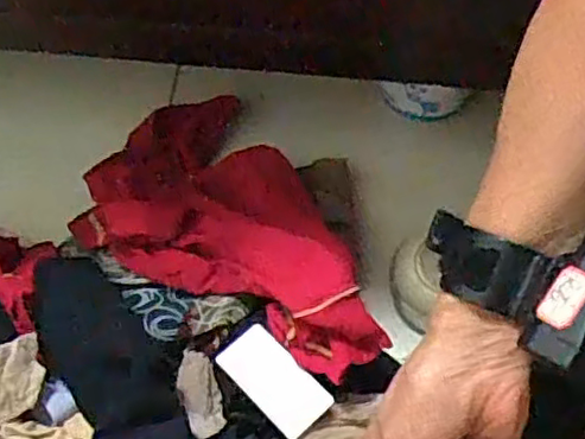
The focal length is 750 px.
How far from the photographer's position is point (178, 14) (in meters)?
0.528

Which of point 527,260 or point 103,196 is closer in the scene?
point 527,260

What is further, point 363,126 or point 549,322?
point 363,126

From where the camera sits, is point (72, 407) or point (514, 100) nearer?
point (514, 100)

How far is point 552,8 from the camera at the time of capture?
0.350m

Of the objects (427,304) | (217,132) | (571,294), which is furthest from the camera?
(217,132)

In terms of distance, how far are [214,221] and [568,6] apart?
30.0 centimetres

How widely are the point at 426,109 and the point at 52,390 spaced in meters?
0.395

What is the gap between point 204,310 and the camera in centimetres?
56.1

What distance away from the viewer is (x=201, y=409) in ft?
1.819

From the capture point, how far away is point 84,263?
59.1 cm

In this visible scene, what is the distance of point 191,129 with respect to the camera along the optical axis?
68.6cm

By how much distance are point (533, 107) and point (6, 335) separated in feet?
1.297

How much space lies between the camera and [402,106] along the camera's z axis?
67.5 cm

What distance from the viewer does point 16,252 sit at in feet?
1.999

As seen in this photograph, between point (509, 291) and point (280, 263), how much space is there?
0.195 metres

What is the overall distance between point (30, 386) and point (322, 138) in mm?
354

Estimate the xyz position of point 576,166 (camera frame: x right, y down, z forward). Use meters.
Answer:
(0.134, -0.025, 0.352)

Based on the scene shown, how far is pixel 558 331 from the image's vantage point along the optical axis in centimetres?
34.0

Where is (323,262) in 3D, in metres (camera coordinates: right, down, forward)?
(0.022, 0.030, 0.527)

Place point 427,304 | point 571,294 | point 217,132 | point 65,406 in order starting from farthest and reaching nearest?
point 217,132 → point 427,304 → point 65,406 → point 571,294

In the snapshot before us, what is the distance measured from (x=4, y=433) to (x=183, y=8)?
311 mm

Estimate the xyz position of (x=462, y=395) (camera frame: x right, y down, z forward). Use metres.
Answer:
(0.085, 0.088, 0.373)
